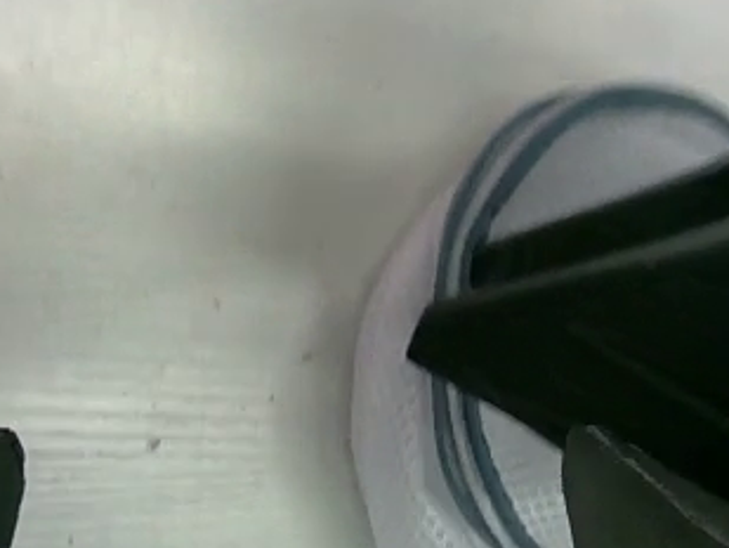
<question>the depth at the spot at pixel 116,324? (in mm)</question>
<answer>238 millimetres.</answer>
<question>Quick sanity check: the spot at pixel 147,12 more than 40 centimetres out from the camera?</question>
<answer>No.</answer>
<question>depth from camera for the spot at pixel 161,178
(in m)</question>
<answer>0.242 metres.</answer>
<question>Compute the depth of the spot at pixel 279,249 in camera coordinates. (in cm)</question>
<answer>26.3 centimetres.</answer>
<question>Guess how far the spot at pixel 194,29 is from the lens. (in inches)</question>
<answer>9.6 inches.</answer>
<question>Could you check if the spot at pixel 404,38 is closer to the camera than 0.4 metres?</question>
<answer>Yes.</answer>
